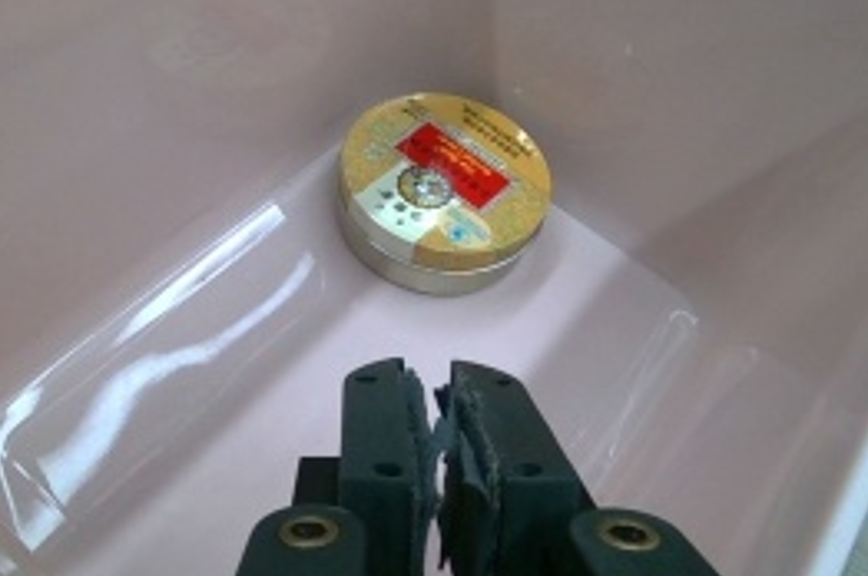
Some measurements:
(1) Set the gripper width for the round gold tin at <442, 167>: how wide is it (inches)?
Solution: approx. 2.7 inches
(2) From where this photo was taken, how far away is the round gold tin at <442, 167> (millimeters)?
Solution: approx. 233 millimeters
